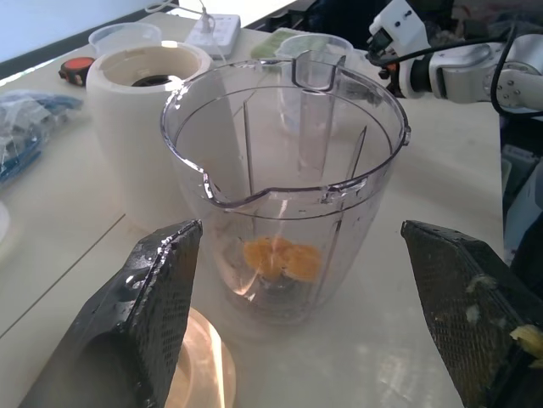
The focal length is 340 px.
1. Is the point at x=167, y=325 less than 10 centimeters out from the lens?
Yes
2. nearer the camera? the point at x=378, y=121 or the point at x=495, y=133
point at x=378, y=121
3. Can you tell me whether the point at x=346, y=112 or the point at x=173, y=133 is closer to the camera?
point at x=173, y=133
4. depth of the point at x=453, y=164
Answer in centimetres. Leave out the unit.
43.8
